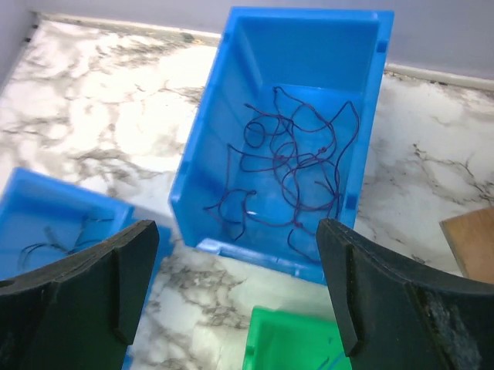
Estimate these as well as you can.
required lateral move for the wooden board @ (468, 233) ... right
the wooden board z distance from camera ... 29 centimetres
